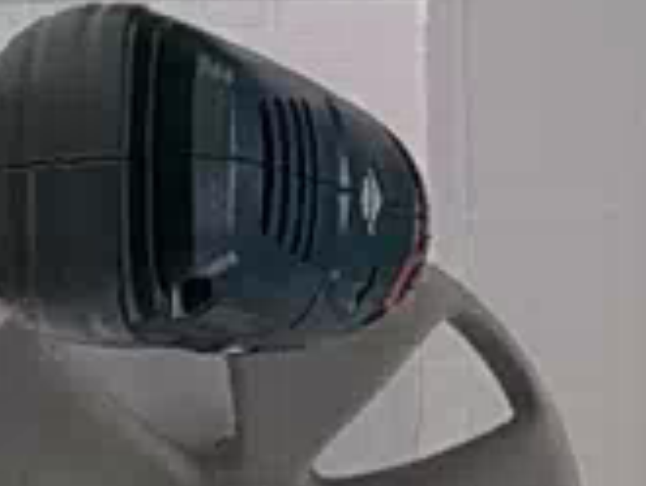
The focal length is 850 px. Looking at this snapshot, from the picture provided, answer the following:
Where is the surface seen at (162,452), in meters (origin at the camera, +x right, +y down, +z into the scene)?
(-0.071, 0.092, 0.371)

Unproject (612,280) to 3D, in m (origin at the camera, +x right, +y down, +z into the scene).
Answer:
(0.367, 0.046, 1.124)

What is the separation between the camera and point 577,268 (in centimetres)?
111.3

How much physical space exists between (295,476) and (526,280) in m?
0.771

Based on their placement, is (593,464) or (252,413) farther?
(593,464)

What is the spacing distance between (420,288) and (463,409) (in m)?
0.765

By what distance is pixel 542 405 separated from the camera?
36.9 centimetres

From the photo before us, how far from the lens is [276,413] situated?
365 millimetres

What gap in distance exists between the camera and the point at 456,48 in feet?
3.456

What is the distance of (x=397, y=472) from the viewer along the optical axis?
0.380 m

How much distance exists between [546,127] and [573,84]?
0.064 metres

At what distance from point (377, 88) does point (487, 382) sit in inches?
28.13

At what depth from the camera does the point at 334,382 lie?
14.15 inches

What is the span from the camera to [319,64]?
437 mm

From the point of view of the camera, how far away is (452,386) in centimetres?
108.0
